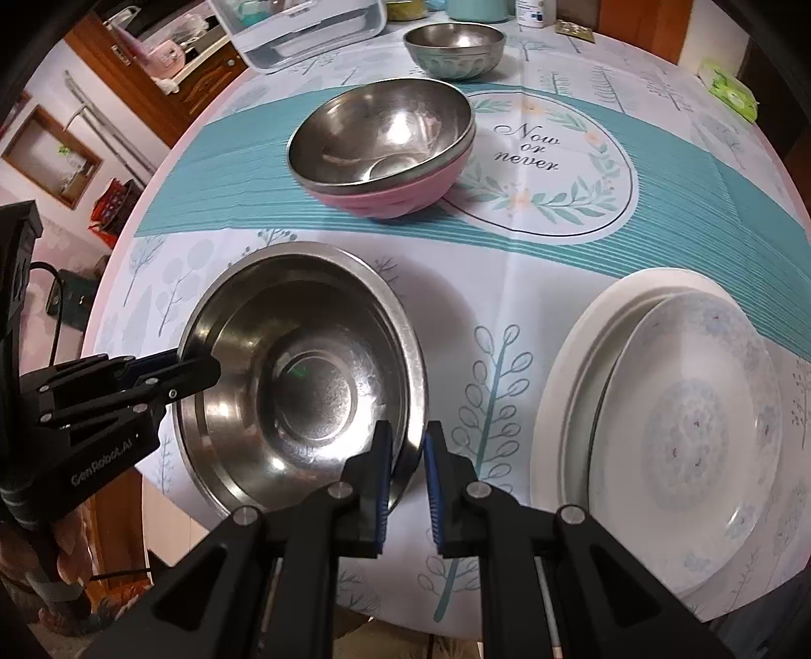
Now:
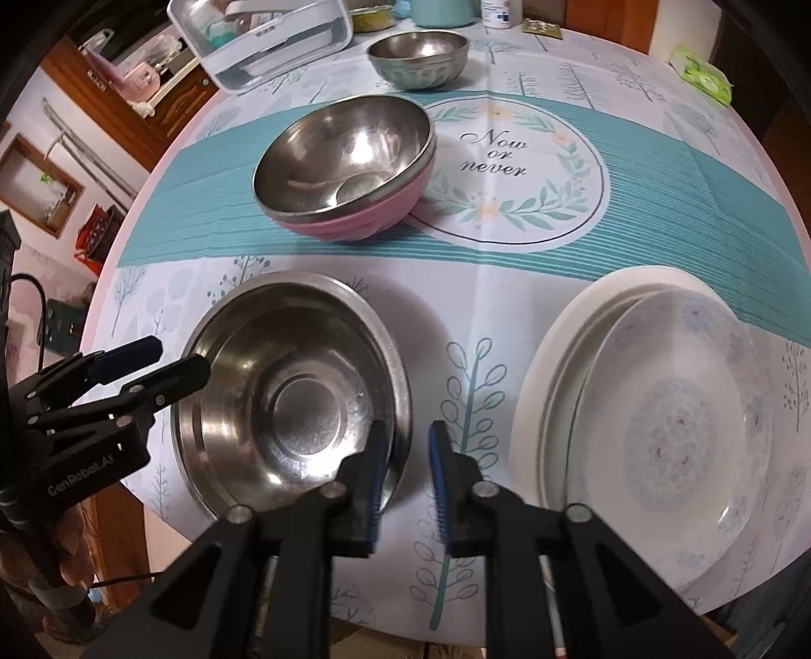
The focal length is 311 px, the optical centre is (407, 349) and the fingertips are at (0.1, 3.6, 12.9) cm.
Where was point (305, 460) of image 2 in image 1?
[312, 443]
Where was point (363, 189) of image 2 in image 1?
[398, 169]
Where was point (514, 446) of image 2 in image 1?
[537, 435]
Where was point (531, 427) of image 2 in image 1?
[555, 418]
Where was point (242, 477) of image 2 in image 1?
[245, 461]
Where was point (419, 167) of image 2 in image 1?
[458, 151]
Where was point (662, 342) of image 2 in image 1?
[684, 343]
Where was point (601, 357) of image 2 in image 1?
[628, 352]
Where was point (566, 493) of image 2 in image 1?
[588, 487]
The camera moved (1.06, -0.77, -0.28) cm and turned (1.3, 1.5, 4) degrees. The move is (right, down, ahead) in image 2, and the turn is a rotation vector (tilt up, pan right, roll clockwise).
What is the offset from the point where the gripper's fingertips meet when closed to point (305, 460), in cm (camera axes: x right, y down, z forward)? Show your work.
In image 1: (312, 443)
Lens distortion: too large to triangulate
Depth ≈ 17.5 cm
Right of the camera ≈ -6.3 cm
Down from the camera ≈ 6.8 cm
From the fingertips = (right, down, depth) - fingertips = (-6.3, 6.8, 17.5) - (0.1, 3.6, 12.9) = (-6.4, 3.2, 4.6) cm
Between the fingers? no
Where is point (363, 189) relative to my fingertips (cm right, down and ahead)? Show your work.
In image 1: (398, 169)
Lens distortion: too large to triangulate
Depth ≈ 20.1 cm
Right of the camera ≈ -3.1 cm
Down from the camera ≈ -11.5 cm
From the fingertips = (right, down, depth) - fingertips = (-3.1, -11.5, 20.1) - (0.1, 3.6, 12.9) = (-3.2, -15.1, 7.2) cm
Between the fingers? no
